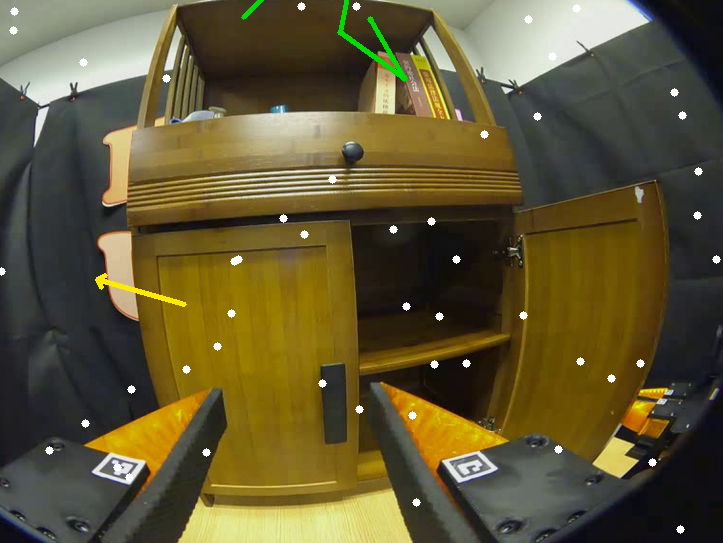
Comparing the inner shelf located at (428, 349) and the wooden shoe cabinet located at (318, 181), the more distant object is the inner shelf.
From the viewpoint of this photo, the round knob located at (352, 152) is 0.340m away.
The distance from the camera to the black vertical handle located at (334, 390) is 0.361m.
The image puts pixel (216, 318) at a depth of 0.336m.
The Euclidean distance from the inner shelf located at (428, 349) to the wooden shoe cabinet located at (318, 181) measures 0.322m.
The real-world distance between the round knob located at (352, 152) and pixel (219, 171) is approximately 0.163m.
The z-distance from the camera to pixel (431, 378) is 0.783m.
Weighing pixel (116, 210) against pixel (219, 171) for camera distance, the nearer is pixel (219, 171).
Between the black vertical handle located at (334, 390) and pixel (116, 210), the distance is 0.879m.
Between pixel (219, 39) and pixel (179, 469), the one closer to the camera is pixel (179, 469).
